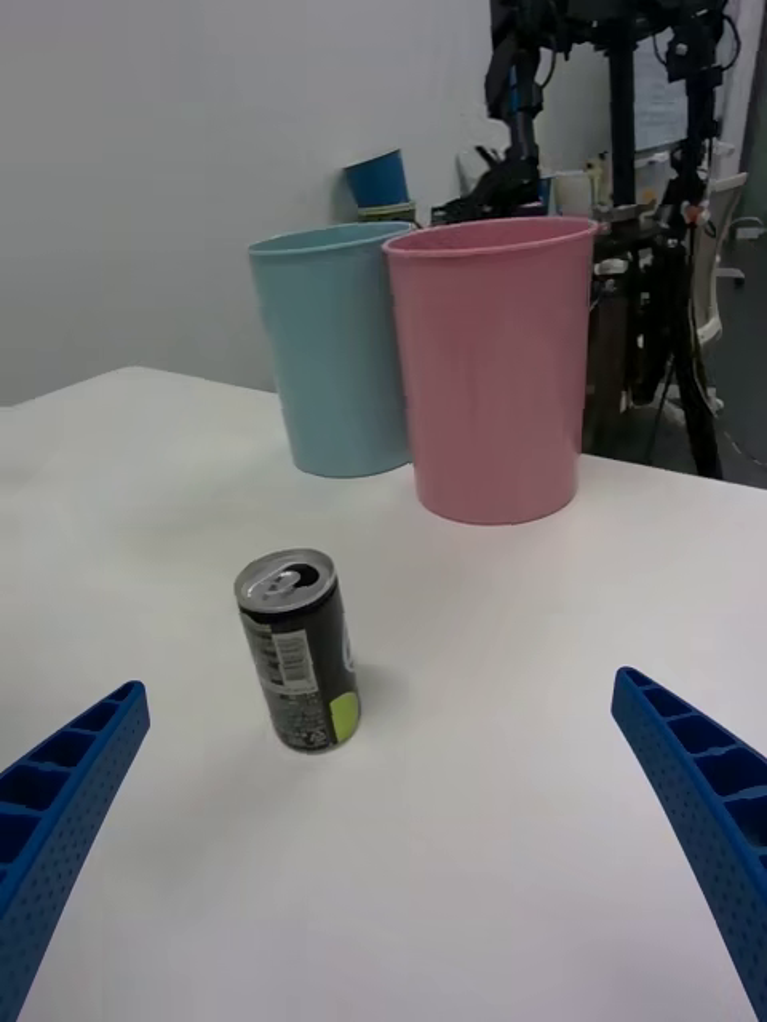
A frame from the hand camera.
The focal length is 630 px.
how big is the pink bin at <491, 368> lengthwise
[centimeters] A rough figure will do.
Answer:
27 cm.
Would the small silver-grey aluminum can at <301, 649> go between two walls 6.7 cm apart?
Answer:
Yes.
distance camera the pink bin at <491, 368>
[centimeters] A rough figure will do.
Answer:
46 cm.
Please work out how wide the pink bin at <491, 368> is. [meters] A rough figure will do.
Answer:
0.15 m.
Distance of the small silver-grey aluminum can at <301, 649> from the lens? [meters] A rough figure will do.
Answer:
0.31 m.
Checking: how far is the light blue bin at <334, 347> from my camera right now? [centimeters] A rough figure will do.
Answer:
57 cm.
